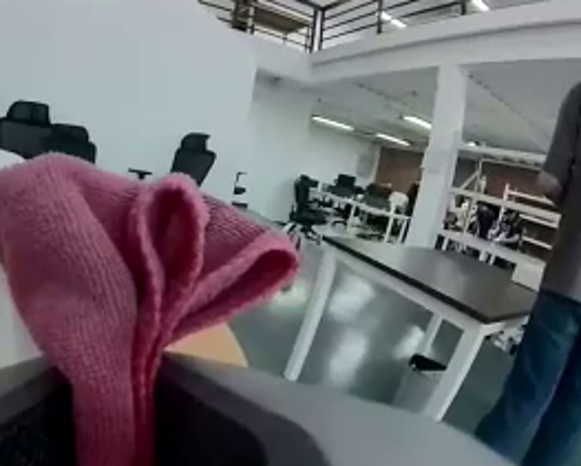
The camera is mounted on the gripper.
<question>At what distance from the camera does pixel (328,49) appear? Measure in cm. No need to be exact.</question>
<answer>Looks like 480 cm.</answer>
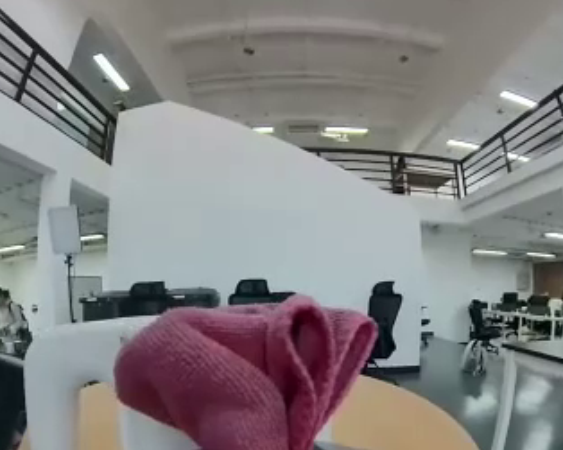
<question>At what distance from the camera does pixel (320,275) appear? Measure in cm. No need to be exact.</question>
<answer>Looks like 309 cm.</answer>
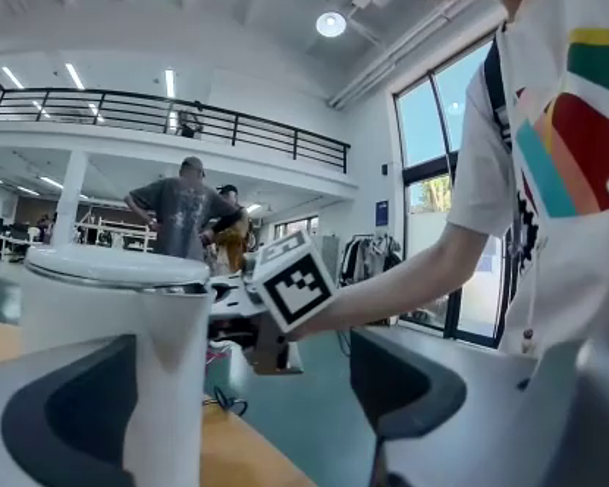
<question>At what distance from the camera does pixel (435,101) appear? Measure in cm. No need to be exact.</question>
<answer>Looks like 358 cm.</answer>
